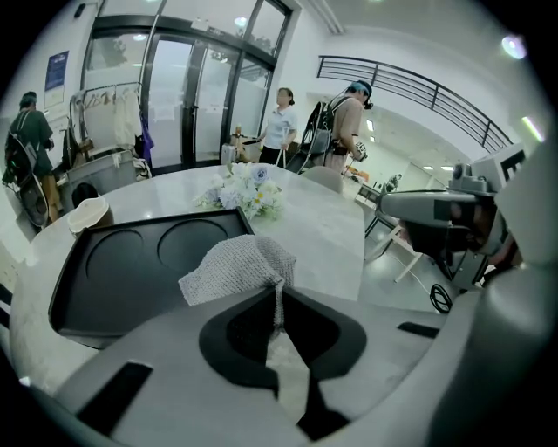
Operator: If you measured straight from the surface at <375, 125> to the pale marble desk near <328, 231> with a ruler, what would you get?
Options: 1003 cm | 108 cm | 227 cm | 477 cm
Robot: 477 cm
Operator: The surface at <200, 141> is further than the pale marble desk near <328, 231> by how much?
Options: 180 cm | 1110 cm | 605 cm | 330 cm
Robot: 180 cm
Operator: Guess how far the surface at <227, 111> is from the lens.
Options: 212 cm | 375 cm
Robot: 212 cm
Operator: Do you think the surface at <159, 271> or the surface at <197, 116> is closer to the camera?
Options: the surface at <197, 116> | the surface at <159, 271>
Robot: the surface at <159, 271>
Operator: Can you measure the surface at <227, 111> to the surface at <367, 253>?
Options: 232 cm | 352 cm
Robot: 352 cm
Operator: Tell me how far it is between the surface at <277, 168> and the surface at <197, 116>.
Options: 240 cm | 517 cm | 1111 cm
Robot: 240 cm
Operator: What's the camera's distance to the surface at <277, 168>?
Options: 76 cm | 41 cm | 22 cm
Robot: 76 cm
